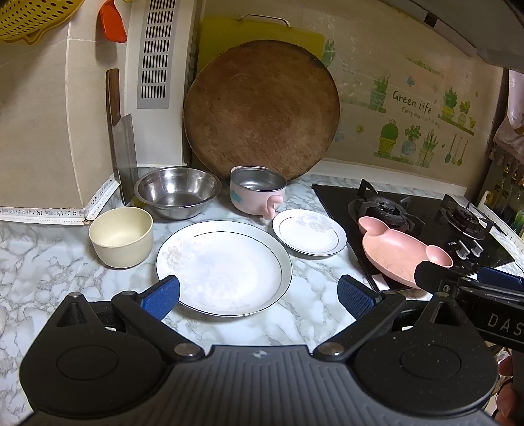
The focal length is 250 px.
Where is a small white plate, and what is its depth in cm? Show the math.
Position in the image: (309, 232)
Edge pixels: (271, 222), (346, 243)
Span in pixels = sqrt((346 - 271)^2 + (243 - 222)^2) = 78 px
True span: about 15.9 cm
Depth = focal length * true span / span in pixels = 250 * 15.9 / 78 = 51.0 cm
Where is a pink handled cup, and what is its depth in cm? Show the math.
Position in the image: (257, 193)
Edge pixels: (229, 182), (283, 198)
Span in pixels = sqrt((283 - 229)^2 + (198 - 182)^2) = 56 px
True span: about 11.7 cm
Depth = focal length * true span / span in pixels = 250 * 11.7 / 56 = 52.2 cm
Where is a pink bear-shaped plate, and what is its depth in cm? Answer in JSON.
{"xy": [397, 252], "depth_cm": 46.4}
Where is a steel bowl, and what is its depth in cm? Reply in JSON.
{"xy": [178, 192], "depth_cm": 55.1}
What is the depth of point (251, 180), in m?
0.585
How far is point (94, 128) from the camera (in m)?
0.357
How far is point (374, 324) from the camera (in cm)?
7.0
